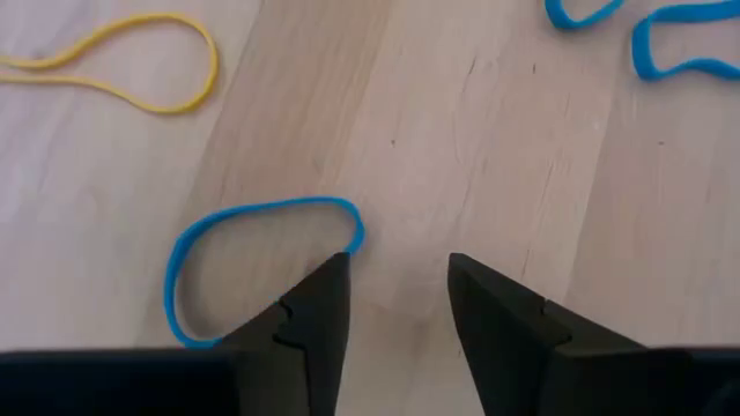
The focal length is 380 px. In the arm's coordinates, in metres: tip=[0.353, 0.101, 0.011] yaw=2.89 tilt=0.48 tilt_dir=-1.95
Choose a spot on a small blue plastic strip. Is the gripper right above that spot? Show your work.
Small blue plastic strip: pixel (191, 235)
Where the gripper would land: (394, 267)
Gap right in the image ≈ -0.068 m
Gap up in the image ≈ 0.010 m
Image right, in the arm's axes = (cos(yaw), sin(yaw)) = (cos(2.89), sin(2.89)) = (-0.969, 0.249)
Image up, in the arm's axes = (-sin(yaw), cos(yaw)) = (-0.249, -0.969)
Move = gap right × image right + gap up × image up = -0.068 × (-0.969, 0.249) + 0.010 × (-0.249, -0.969) = (0.063, -0.027) m
Target = tip + move = (0.353, 0.101) + (0.063, -0.027) = (0.416, 0.074) m
Distance to move = √(0.063² + (-0.027)²) = 0.069 m
Lined up (within 0.02 m)? 0.069 ≥ 0.02, so no
